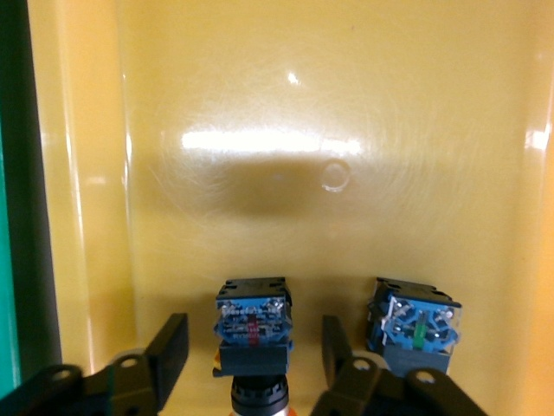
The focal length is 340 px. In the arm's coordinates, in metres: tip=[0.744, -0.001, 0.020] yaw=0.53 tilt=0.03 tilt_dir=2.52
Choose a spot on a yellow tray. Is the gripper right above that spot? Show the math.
Yellow tray: pixel (327, 145)
Where the gripper would land: (257, 331)
Error right in the image ≈ 0.037 m
Error up in the image ≈ 0.091 m
Image right, in the arm's axes = (cos(yaw), sin(yaw)) = (cos(0.53), sin(0.53)) = (0.863, 0.506)
Image up, in the arm's axes = (-sin(yaw), cos(yaw)) = (-0.506, 0.863)
Move = error right × image right + error up × image up = 0.037 × (0.863, 0.506) + 0.091 × (-0.506, 0.863) = (-0.014, 0.097) m
New position = tip + move = (0.744, -0.001) + (-0.014, 0.097) = (0.730, 0.096) m
Length of the move = √((-0.014)² + 0.097²) = 0.098 m
Lined up (within 0.02 m)? 0.098 ≥ 0.02, so no
